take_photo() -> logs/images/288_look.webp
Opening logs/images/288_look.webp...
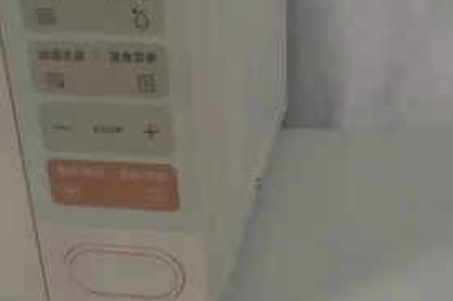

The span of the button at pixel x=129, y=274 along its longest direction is 5.7 centimetres.
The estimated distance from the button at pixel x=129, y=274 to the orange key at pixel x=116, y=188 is 4.8 centimetres.
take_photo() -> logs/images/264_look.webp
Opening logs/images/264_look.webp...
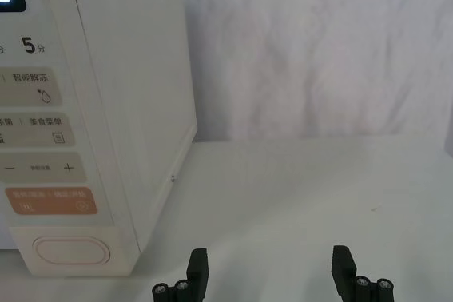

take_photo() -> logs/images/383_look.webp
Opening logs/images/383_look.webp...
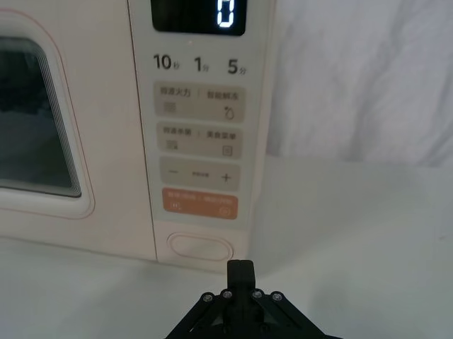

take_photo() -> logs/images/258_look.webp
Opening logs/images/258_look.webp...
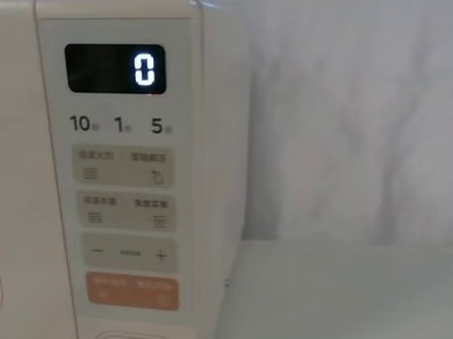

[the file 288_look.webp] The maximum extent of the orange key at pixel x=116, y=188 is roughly 5.8 centimetres.
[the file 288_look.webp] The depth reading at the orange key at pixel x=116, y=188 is 29.1 centimetres.
